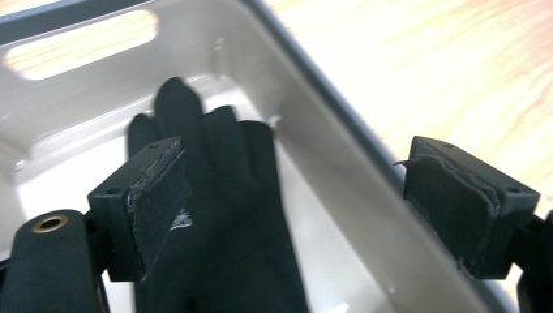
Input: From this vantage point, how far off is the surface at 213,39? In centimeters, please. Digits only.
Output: 21.2
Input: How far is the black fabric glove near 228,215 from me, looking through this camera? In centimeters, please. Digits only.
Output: 20.0
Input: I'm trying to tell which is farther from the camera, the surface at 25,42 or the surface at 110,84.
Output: surface at 110,84
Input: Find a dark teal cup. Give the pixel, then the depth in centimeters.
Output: no dark teal cup in this image
